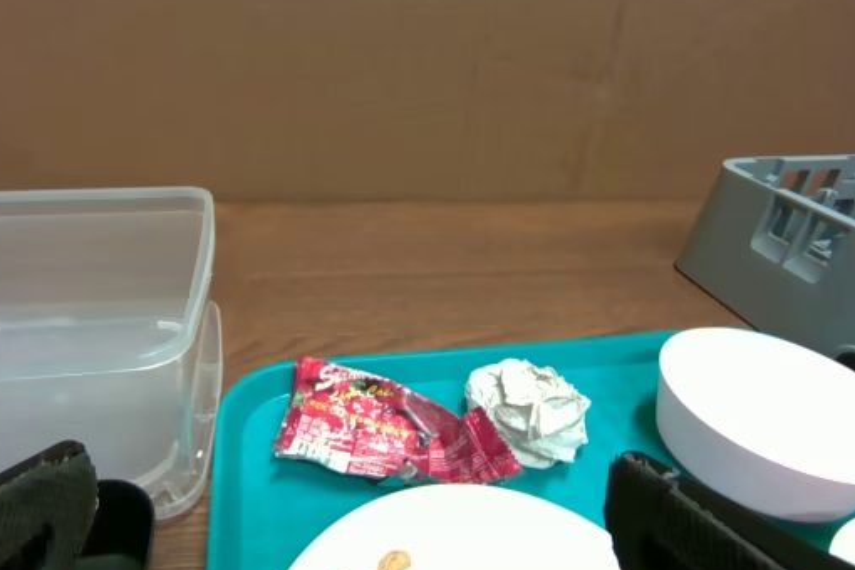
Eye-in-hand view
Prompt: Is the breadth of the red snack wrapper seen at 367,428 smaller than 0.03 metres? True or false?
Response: false

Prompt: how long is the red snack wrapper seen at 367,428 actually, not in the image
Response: 0.126 metres

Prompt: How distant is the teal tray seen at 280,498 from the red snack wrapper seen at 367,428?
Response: 0.059 metres

